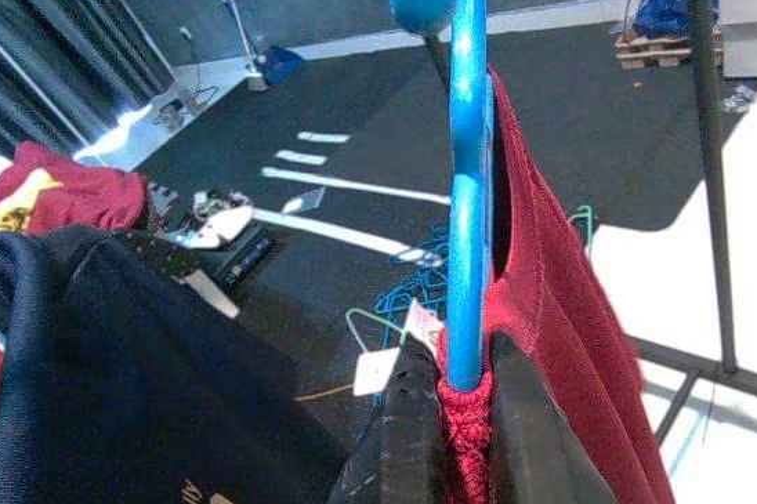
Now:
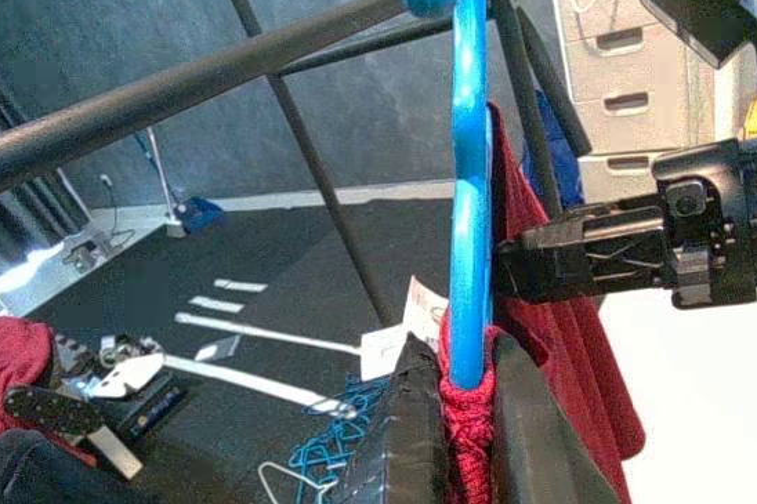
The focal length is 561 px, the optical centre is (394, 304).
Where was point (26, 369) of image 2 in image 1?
[125, 213]
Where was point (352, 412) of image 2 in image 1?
[438, 260]
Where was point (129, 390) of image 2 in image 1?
[222, 240]
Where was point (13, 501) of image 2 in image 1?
[81, 287]
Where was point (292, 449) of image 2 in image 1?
[377, 296]
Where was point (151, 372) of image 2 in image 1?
[241, 224]
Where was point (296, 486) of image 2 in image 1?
[382, 331]
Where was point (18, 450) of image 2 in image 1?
[86, 242]
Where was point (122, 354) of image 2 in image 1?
[214, 208]
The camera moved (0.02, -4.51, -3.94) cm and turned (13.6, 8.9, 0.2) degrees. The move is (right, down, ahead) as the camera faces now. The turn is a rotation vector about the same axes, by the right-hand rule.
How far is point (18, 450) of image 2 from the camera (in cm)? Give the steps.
Match in image 1: (86, 242)
Lens distortion: small
Without the rotation = (86, 242) rotated by (-13.6, -8.9, -0.2) degrees = (-40, 378)
Parallax in y = 378 − 450 = -72 px
Pixels from centre = 378 − 304 = 74 px
Depth = (focal length × move down − pixels from centre × move ahead) ÷ parallax = (561 × (-4.51) − 74 × (-3.94)) ÷ (-72) = (-2530.11 − (-291.56)) ÷ (-72) = -2238.55 ÷ (-72) = 31.1 cm
